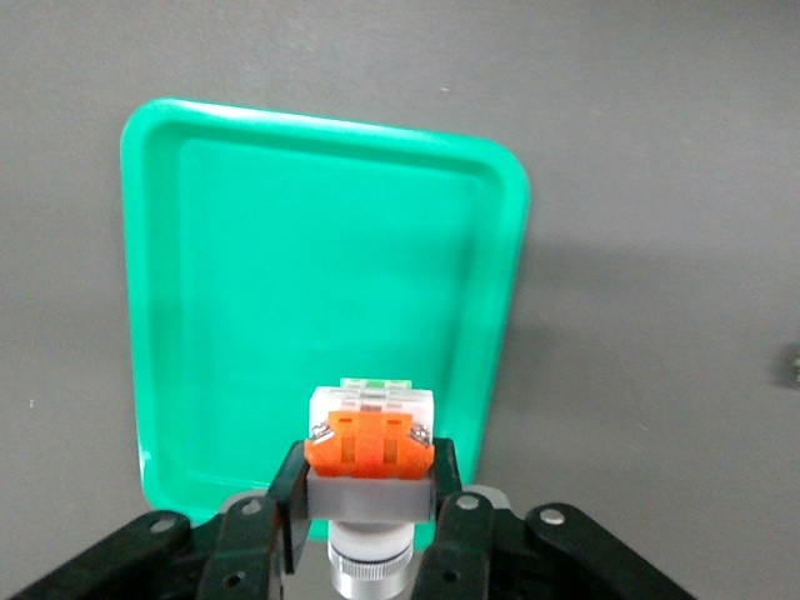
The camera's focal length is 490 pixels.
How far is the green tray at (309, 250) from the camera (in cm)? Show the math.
True size ≈ 26.5 cm
Opposite edges: (131, 303), (499, 351)
Apparent size = √((499 − 131)² + (351 − 303)²) = 371 px
Depth = focal length × true size ÷ apparent size = 490 × 26.5 ÷ 371 = 35.0 cm
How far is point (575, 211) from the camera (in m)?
0.343
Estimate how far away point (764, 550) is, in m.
0.436
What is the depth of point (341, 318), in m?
0.372
